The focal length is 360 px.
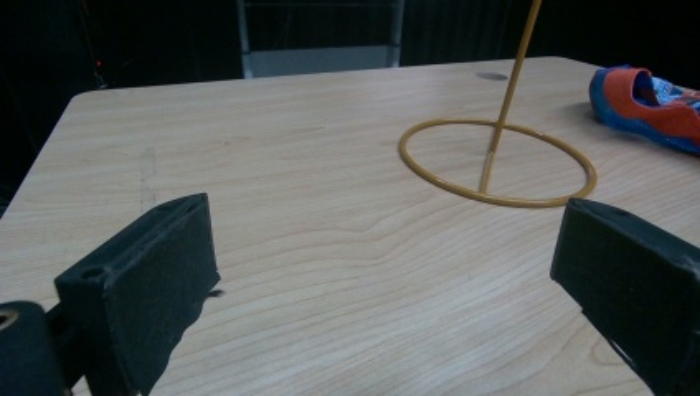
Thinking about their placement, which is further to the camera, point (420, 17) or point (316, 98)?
point (420, 17)

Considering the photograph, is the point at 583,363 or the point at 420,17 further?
the point at 420,17

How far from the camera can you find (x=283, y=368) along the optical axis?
14.4cm

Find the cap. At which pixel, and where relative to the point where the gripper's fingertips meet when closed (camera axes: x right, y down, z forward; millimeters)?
[647,103], offset (288, -103, 242)

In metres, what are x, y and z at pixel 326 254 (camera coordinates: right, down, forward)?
(-0.014, 0.032, 0.202)

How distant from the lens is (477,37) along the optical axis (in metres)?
2.413

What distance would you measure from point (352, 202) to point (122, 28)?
6.086ft

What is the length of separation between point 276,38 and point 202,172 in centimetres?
166.3

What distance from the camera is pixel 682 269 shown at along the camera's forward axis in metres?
0.061

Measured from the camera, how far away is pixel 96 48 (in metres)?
1.607

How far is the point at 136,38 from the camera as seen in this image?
1583mm

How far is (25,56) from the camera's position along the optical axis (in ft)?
3.449

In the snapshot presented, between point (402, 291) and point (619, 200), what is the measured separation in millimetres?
195

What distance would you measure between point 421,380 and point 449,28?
2560 mm

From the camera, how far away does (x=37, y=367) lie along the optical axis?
0.152ft

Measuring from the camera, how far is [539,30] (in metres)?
1.447

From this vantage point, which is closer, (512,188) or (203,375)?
(203,375)

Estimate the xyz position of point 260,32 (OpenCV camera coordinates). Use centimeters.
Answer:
(-42.4, -78.4, 168.1)
